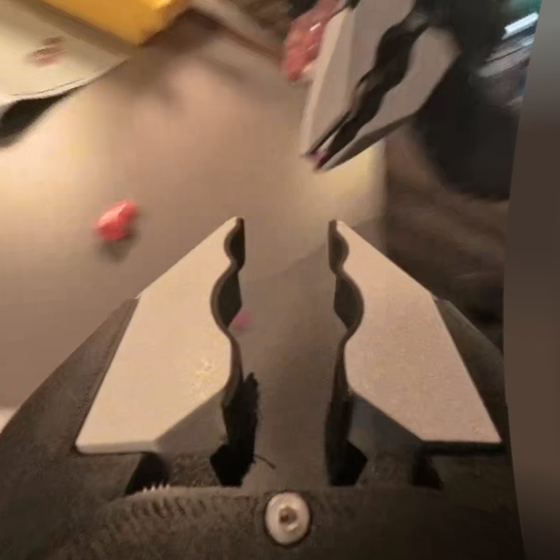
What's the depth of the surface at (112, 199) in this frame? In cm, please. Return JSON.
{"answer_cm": 27.0}
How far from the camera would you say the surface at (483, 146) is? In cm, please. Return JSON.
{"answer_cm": 31.3}
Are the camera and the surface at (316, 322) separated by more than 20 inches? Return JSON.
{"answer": false}
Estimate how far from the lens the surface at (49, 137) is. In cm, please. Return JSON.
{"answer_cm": 28.2}
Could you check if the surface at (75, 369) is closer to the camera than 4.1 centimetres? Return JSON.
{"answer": false}
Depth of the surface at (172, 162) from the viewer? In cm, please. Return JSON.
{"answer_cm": 31.8}
